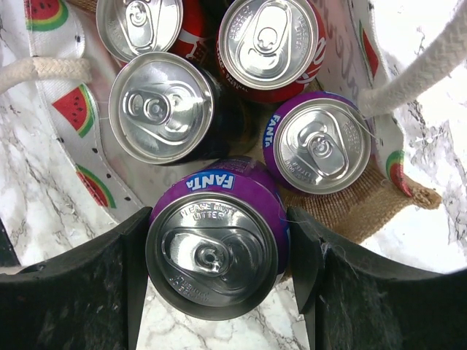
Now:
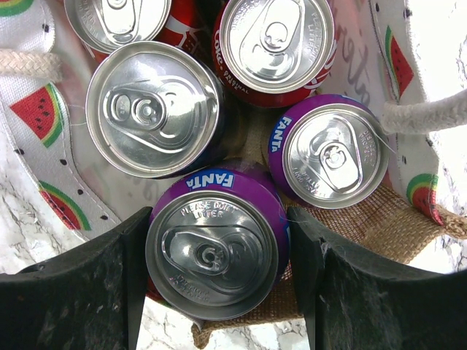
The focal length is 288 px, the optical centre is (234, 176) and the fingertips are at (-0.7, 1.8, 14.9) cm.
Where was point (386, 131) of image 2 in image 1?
[364, 117]
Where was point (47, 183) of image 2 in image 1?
[82, 166]
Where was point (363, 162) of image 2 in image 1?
[347, 149]
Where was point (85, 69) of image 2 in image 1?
[111, 72]
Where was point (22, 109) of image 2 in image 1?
[61, 105]
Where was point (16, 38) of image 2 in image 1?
[55, 48]
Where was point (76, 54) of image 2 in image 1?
[103, 59]
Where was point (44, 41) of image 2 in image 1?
[77, 49]
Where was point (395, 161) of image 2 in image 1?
[375, 145]
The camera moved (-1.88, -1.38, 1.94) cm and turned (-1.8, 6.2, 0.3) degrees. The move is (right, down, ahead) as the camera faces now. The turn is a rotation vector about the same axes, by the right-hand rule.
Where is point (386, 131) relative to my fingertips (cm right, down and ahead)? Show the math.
In image 1: (364, 117)
Lens distortion: small
Without the rotation = (364, 117) rotated by (1.8, -6.2, -0.3) degrees = (329, 110)
Parallax in x = 329 - 386 = -57 px
Pixels from centre = 329 - 234 = 95 px
Depth = (focal length * move right - pixels from centre * move ahead) / parallax = (288 * (-1.88) - 95 * 1.94) / (-57) = (-541.44 - 184.3) / (-57) = -725.74 / (-57) = 12.7 cm
Right of the camera = (x - centre x) * depth / focal length = (386 - 234) * 12.7 / 288 = 6.7 cm
Down from the camera = (y - centre y) * depth / focal length = (131 - 176) * 12.7 / 288 = -2.0 cm
Offset = (right, down, depth) - fingertips = (6.7, -2.0, 12.7) - (-0.7, 1.8, 14.9) = (7.4, -3.8, -2.2) cm
Between the fingers? no
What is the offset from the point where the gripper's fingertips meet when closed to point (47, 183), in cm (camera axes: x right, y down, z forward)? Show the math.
In image 1: (82, 166)
Lens distortion: small
Without the rotation = (82, 166) rotated by (1.8, -6.2, -0.3) degrees = (39, 157)
Parallax in y = 157 - 183 = -26 px
Pixels from centre = 157 - 176 = -19 px
Depth = (focal length * move down - pixels from centre * move ahead) / parallax = (288 * (-1.38) - (-19) * 1.94) / (-26) = (-397.44 - (-36.86)) / (-26) = -360.58 / (-26) = 13.9 cm
Right of the camera = (x - centre x) * depth / focal length = (47 - 234) * 13.9 / 288 = -9.0 cm
Down from the camera = (y - centre y) * depth / focal length = (183 - 176) * 13.9 / 288 = 0.3 cm
Offset = (right, down, depth) - fingertips = (-9.0, 0.3, 13.9) - (-0.7, 1.8, 14.9) = (-8.3, -1.5, -1.0) cm
Between the fingers? no
